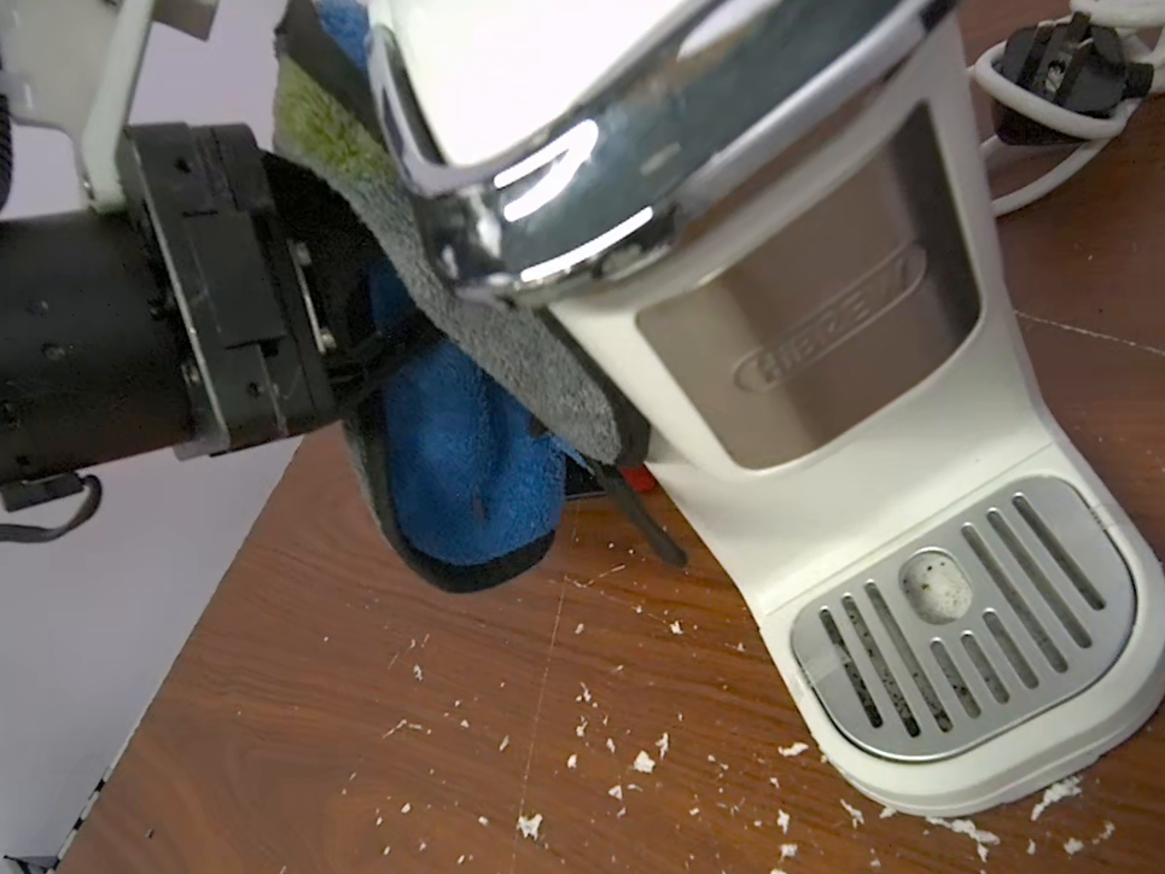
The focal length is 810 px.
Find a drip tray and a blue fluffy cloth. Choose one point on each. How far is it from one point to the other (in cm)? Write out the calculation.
Drip tray: pixel (980, 627), depth ≈ 25.8 cm
Blue fluffy cloth: pixel (473, 466), depth ≈ 25.9 cm
Gap in the image plane ≈ 16.7 cm
Depth gap = 25.9 - 25.8 = 0.1 cm
Straight-line distance = √(gap in the image plane² + depth gap²) = √(16.7² + 0.1²) = 16.7 cm
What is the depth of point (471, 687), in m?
0.426
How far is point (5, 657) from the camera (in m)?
0.636
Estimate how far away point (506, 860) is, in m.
0.358
